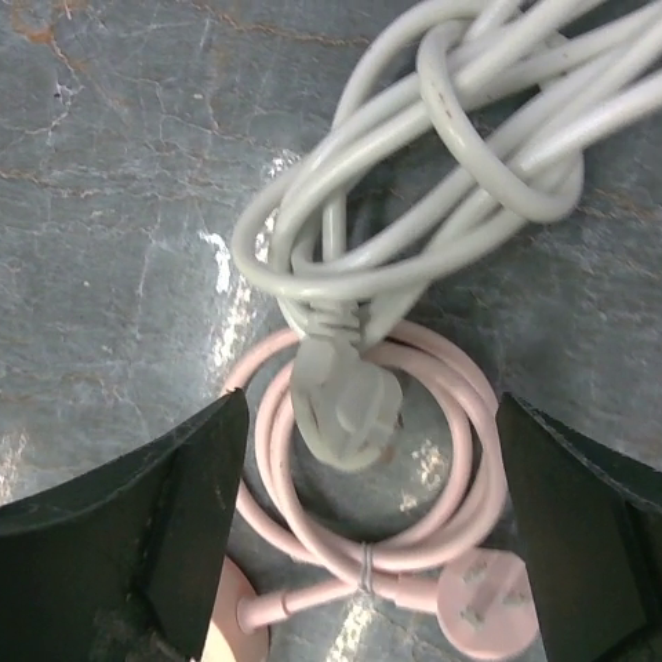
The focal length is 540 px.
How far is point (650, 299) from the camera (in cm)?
17.8
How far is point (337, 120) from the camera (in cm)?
15.7
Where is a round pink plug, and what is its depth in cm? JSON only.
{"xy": [484, 604], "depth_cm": 18.3}
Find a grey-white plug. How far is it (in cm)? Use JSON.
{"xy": [344, 402], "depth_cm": 16.0}
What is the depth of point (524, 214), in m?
0.141
